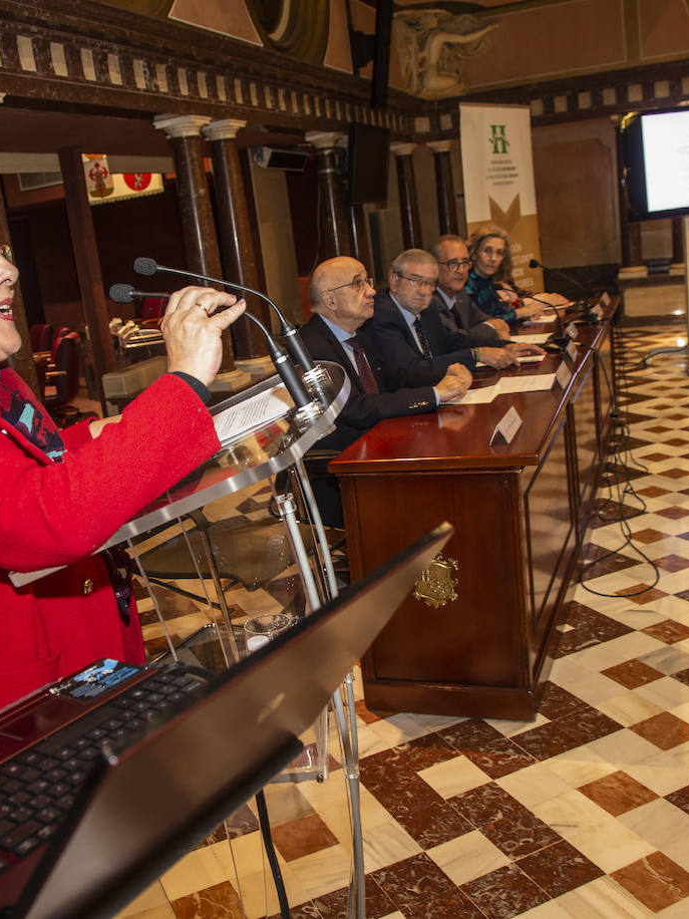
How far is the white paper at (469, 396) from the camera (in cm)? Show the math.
Opposite edges: (443, 403), (499, 392)
Real size across the line of sight: about 23.0 cm
Size in pixels = sqrt((499 - 443)^2 + (403 - 392)^2) = 57 px
Focal length: about 880 px
Depth = focal length * real size / size in pixels = 880 * 23.0 / 57 = 355.1 cm
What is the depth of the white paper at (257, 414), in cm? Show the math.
Opposite edges: (215, 431), (289, 395)
Real size across the line of sight: about 10.6 cm
Size in pixels = sqrt((289 - 215)^2 + (431 - 395)^2) = 82 px
Depth = focal length * real size / size in pixels = 880 * 10.6 / 82 = 113.8 cm
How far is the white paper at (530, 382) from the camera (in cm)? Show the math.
Opposite edges: (497, 385), (554, 381)
Real size across the line of sight: about 23.9 cm
Size in pixels = sqrt((554 - 497)^2 + (385 - 381)^2) = 57 px
Depth = focal length * real size / size in pixels = 880 * 23.9 / 57 = 369.0 cm
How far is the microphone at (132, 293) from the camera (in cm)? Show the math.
Opposite edges: (108, 293), (170, 293)
Real size across the line of sight: about 8.9 cm
Size in pixels = 170 - 108 = 62 px
Depth = focal length * real size / size in pixels = 880 * 8.9 / 62 = 126.3 cm
